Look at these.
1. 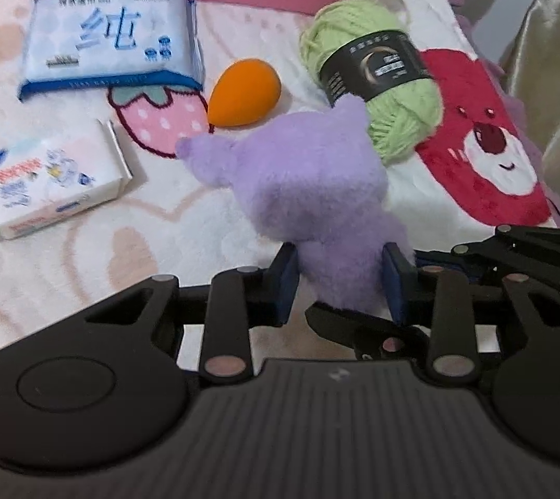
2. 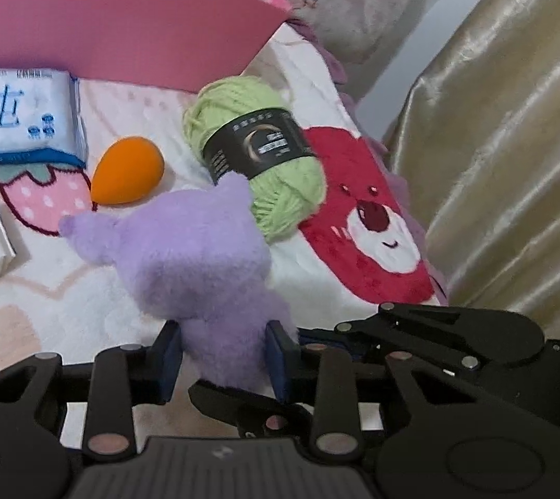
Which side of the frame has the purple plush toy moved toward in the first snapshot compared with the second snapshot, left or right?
right
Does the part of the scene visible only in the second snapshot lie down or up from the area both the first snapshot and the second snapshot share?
up
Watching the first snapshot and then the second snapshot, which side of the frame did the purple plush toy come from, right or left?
right
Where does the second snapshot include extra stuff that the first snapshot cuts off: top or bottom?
top
